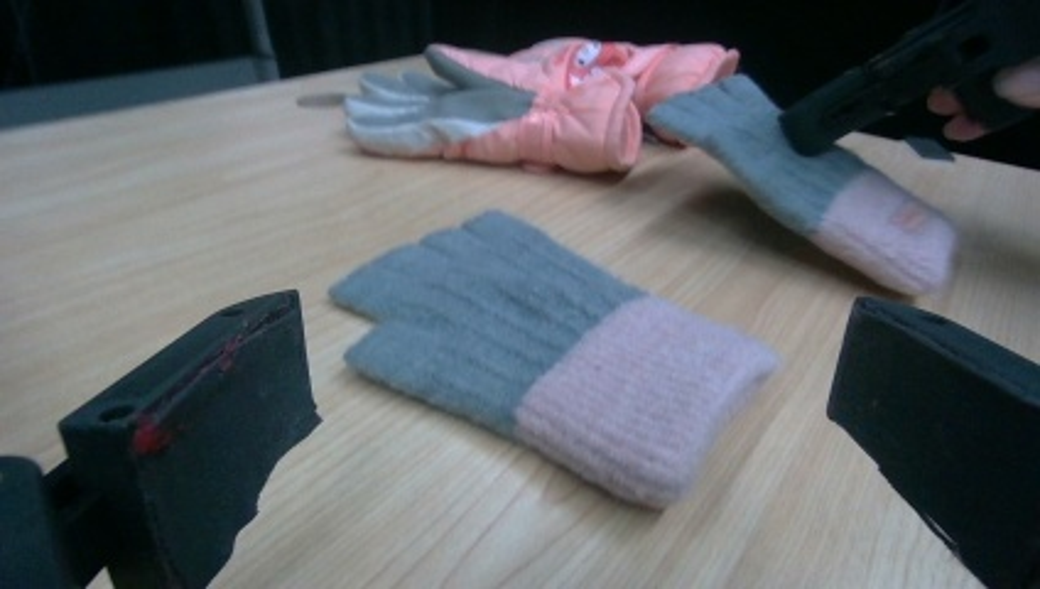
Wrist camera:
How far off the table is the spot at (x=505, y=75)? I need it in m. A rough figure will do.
0.05
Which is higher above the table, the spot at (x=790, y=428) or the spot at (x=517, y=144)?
spot at (x=517, y=144)
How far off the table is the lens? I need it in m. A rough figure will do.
0.13
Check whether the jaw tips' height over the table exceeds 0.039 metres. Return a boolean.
true
